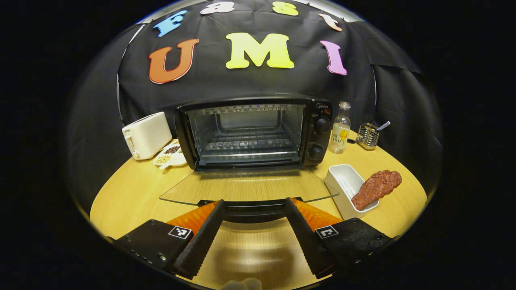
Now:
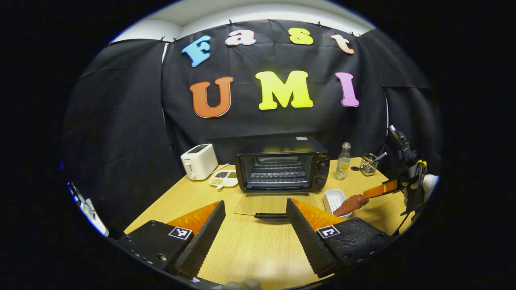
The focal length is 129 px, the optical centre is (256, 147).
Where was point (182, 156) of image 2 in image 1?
[123, 128]
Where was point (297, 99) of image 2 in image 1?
[275, 59]
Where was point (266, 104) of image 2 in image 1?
[235, 62]
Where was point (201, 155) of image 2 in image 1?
[145, 124]
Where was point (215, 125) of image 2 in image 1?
[171, 91]
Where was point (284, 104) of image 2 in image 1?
[258, 63]
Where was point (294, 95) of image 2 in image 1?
[271, 55]
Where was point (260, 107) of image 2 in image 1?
[227, 65]
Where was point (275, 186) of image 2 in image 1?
[245, 161]
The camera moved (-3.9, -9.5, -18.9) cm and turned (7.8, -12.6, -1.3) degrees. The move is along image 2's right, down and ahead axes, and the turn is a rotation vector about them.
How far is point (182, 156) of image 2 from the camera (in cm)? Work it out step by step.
In image 1: (123, 128)
Lens distortion: too large to triangulate
Depth by eye ≈ 57.9 cm
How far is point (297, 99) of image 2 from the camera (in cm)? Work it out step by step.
In image 1: (275, 59)
Lens distortion: too large to triangulate
Depth by eye ≈ 72.4 cm
